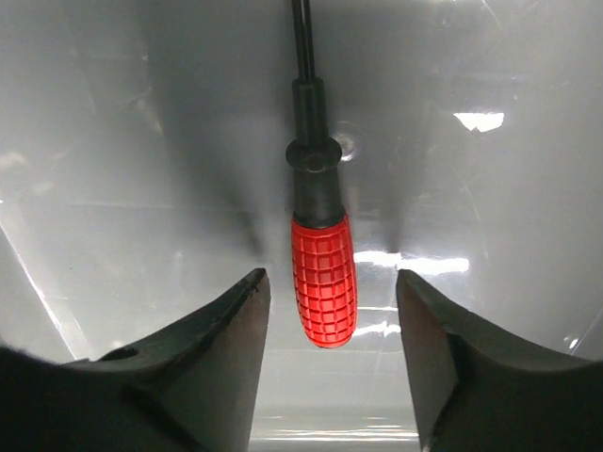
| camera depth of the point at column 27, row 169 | 14.4 centimeters. |
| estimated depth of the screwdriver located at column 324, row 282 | 13.9 centimeters. |
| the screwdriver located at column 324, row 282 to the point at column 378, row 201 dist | 3.5 centimeters. |
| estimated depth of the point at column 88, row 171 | 14.4 centimeters. |
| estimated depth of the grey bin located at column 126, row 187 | 14.7 centimeters. |
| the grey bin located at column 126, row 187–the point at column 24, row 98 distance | 3.8 centimeters. |
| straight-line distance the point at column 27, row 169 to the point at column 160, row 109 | 5.3 centimeters. |
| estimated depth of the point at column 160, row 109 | 12.9 centimeters. |
